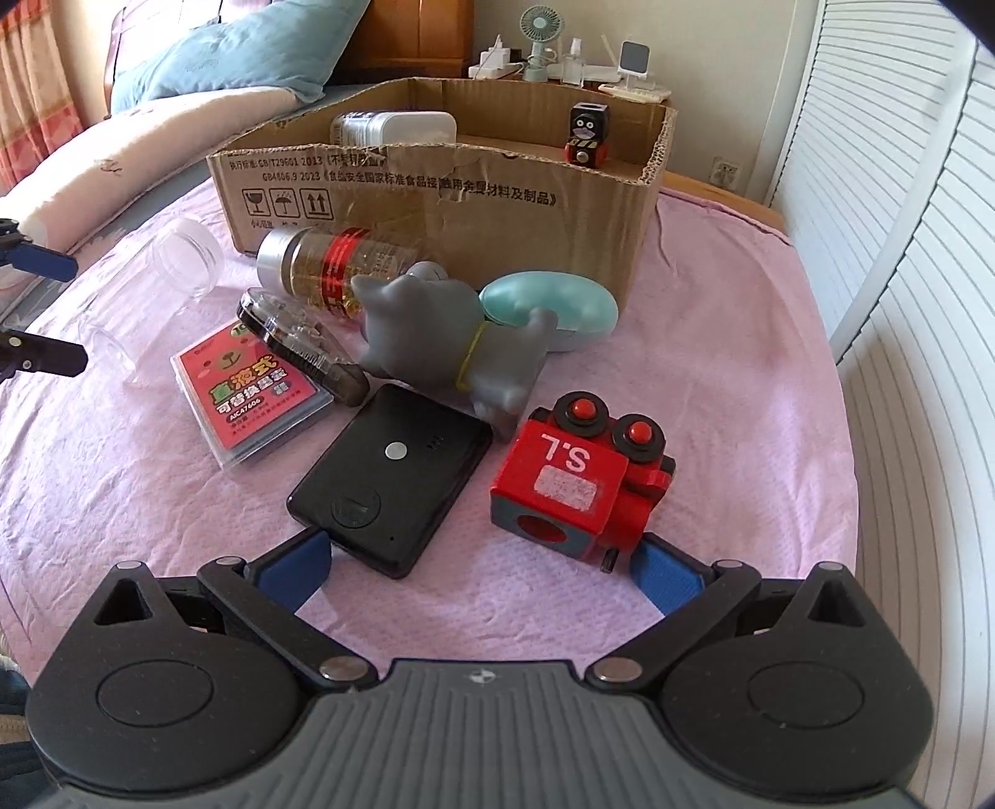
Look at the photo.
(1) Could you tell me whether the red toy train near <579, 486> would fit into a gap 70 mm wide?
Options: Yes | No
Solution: Yes
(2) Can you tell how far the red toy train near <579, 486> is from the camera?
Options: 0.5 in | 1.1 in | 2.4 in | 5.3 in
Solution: 5.3 in
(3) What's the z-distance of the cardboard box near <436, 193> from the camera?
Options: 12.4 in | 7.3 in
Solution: 7.3 in
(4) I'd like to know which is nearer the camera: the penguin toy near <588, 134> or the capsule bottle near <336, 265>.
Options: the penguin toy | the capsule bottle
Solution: the capsule bottle
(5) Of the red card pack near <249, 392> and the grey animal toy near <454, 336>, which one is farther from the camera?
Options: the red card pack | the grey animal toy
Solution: the red card pack
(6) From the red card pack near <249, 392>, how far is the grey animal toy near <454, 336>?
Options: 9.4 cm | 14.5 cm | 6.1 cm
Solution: 9.4 cm
